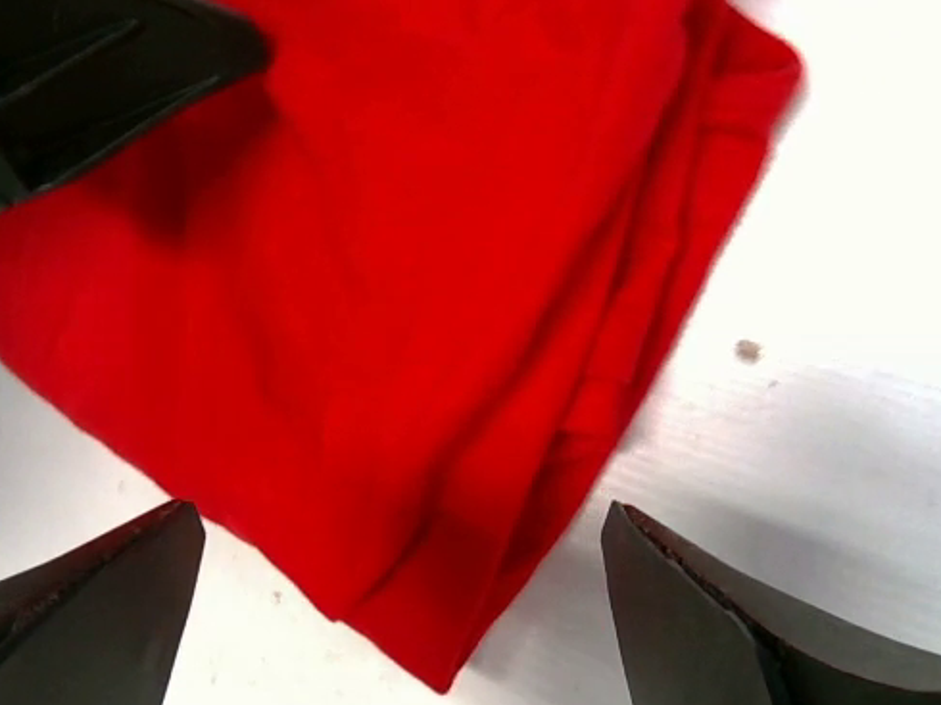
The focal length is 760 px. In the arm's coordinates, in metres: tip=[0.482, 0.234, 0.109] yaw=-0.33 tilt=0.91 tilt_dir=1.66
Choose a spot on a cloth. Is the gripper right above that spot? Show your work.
Cloth: pixel (369, 302)
Going straight down, the gripper lands at: (514, 484)
Error right in the image ≈ -0.043 m
Error up in the image ≈ 0.050 m
Image right, in the arm's axes = (cos(yaw), sin(yaw)) = (cos(-0.33), sin(-0.33)) = (0.946, -0.324)
Image up, in the arm's axes = (-sin(yaw), cos(yaw)) = (0.324, 0.946)
Move = error right × image right + error up × image up = -0.043 × (0.946, -0.324) + 0.050 × (0.324, 0.946) = (-0.024, 0.061) m
Goal = tip + move = (0.482, 0.234) + (-0.024, 0.061) = (0.458, 0.295) m
Distance to move = √((-0.024)² + 0.061²) = 0.066 m
Lined up (within 0.02 m)? 0.066 ≥ 0.02, so no
